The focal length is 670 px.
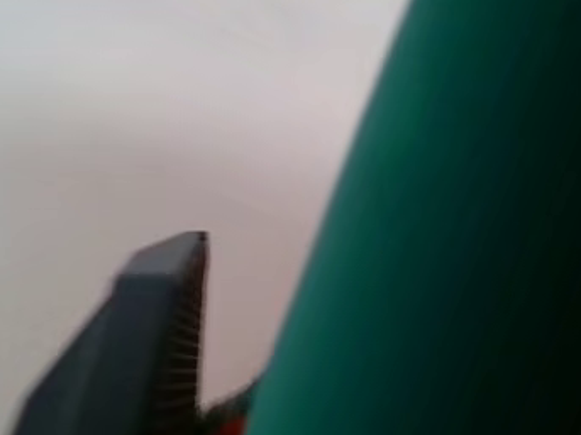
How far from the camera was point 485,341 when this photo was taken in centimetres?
5.9

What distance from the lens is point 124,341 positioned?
6.9 centimetres

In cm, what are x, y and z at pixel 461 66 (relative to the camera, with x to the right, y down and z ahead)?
(1.5, -1.3, 5.9)

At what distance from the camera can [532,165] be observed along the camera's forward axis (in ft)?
0.191

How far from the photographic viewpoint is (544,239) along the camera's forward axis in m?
0.059

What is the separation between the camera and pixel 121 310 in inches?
2.92

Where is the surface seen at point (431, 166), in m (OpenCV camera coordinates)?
(0.012, -0.005, 0.060)

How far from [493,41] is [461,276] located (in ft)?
0.067

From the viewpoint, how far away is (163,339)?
0.227 feet

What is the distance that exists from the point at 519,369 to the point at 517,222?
0.013 metres

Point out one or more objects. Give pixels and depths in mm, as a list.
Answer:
- teal strap (531, 239): 59 mm

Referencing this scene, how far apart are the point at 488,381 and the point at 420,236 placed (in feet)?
0.046

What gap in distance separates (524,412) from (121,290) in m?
0.045

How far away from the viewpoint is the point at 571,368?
0.059 meters

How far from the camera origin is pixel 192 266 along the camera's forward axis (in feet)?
0.287
